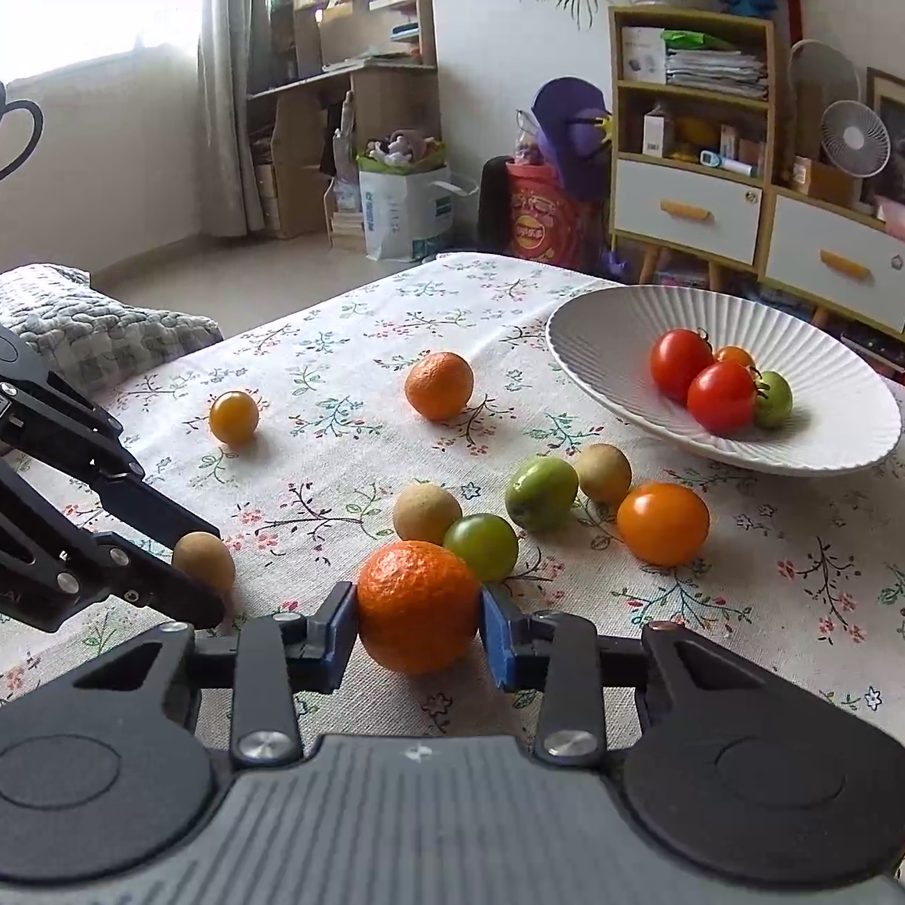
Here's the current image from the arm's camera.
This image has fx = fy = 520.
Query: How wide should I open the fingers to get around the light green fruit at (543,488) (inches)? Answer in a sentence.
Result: The width of the light green fruit at (543,488) is 1.0 inches.
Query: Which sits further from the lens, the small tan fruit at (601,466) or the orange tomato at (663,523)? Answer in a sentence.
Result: When the orange tomato at (663,523) and the small tan fruit at (601,466) are compared by camera distance, the farther is the small tan fruit.
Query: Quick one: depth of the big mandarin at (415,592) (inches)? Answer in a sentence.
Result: The camera depth at the big mandarin at (415,592) is 5.3 inches.
